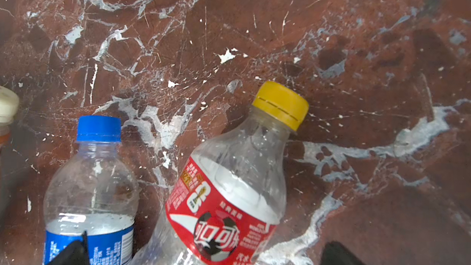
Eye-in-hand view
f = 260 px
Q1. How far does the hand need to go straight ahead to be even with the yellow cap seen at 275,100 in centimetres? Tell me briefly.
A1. Around 6.7 centimetres forward.

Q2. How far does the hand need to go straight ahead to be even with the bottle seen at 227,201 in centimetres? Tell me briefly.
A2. Around 3.3 centimetres forward.

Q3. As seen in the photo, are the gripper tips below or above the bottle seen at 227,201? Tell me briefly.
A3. The gripper tips appear below the bottle seen at 227,201 in the photo.

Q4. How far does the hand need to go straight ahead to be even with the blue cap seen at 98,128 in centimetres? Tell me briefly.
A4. Around 9.5 centimetres forward.

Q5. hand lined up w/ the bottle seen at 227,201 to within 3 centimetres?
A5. yes

